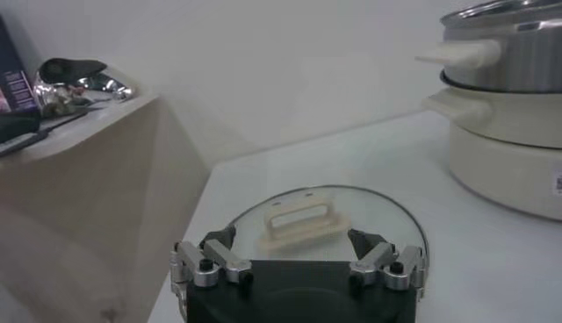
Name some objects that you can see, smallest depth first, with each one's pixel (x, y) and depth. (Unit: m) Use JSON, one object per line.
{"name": "shiny silver metal object", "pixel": [528, 33], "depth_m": 0.250}
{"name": "white electric cooking pot", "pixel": [531, 119], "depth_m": 0.278}
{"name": "white electric cooking pot", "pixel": [522, 177], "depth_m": 0.308}
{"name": "glass pot lid", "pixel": [307, 224], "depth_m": 0.353}
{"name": "shiny silver metal object", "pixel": [61, 86], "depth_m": 0.569}

